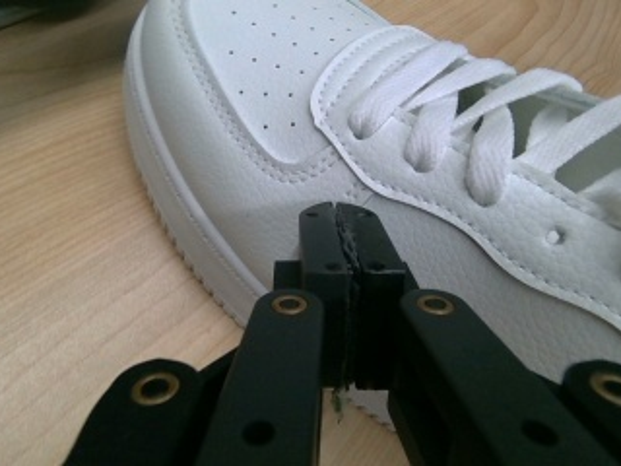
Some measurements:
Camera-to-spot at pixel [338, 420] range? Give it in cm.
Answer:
I'd estimate 14.0 cm.
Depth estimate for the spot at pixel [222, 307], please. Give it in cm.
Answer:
I'd estimate 14.4 cm.
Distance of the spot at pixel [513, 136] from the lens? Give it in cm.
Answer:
Approximately 9.4 cm.
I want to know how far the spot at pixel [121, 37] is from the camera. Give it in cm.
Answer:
It's about 17.5 cm away.
